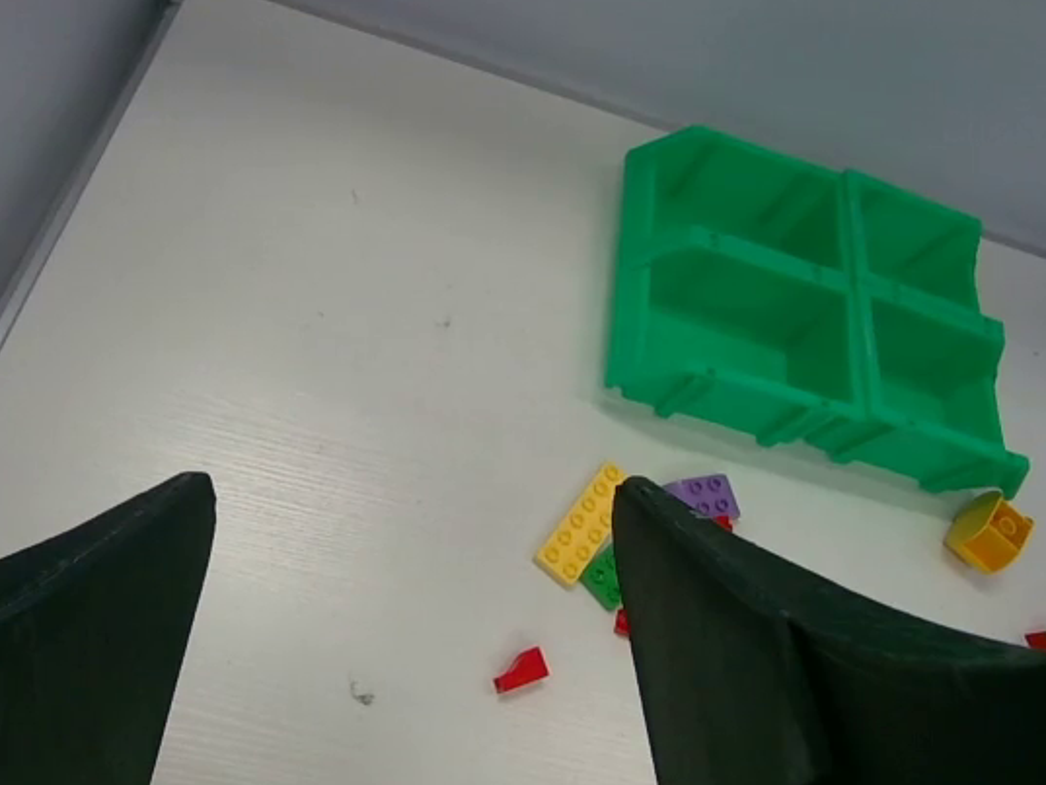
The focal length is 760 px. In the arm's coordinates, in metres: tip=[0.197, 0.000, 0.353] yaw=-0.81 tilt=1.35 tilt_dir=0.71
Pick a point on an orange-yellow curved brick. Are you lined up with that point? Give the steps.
Orange-yellow curved brick: at (585, 528)
Where the gripper would land, going straight down: (295, 684)
Gap right in the image ≈ 0.189 m
Gap up in the image ≈ 0.107 m
Image right, in the arm's axes = (cos(yaw), sin(yaw)) = (cos(-0.81), sin(-0.81)) = (0.689, -0.724)
Image up, in the arm's axes = (-sin(yaw), cos(yaw)) = (0.724, 0.689)
Move = gap right × image right + gap up × image up = 0.189 × (0.689, -0.724) + 0.107 × (0.724, 0.689) = (0.208, -0.063) m
Target = tip + move = (0.197, 0.000) + (0.208, -0.063) = (0.405, -0.063) m
Length of the move = √(0.208² + (-0.063)²) = 0.217 m
Lined up (within 0.02 m)? 0.217 ≥ 0.02, so no
